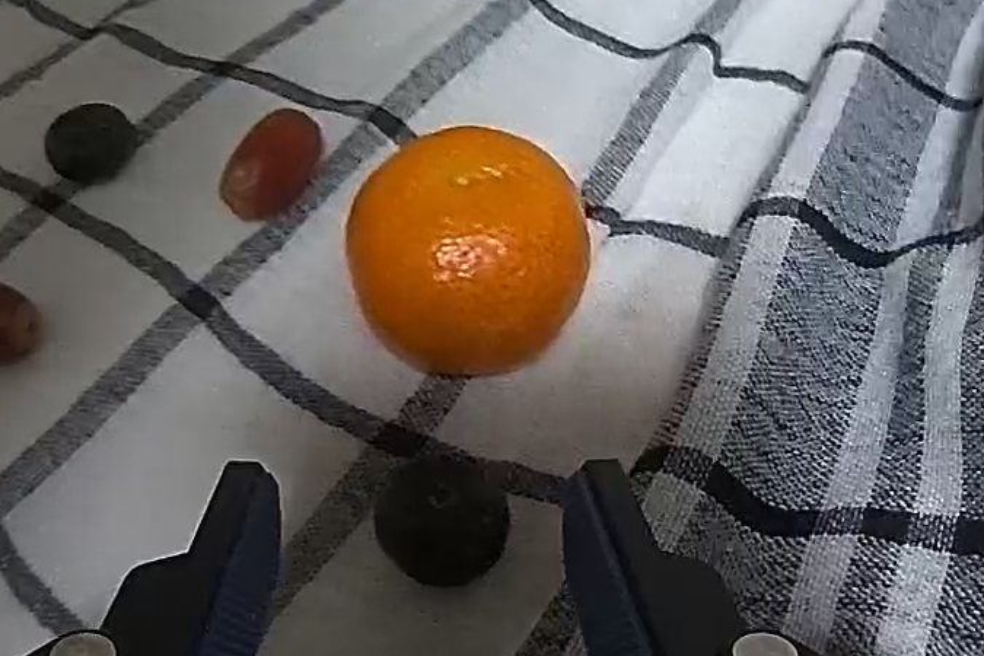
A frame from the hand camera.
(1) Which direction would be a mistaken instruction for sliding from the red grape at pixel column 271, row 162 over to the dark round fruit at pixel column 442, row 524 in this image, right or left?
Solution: left
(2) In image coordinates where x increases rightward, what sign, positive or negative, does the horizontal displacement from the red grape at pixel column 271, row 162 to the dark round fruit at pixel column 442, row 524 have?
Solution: positive
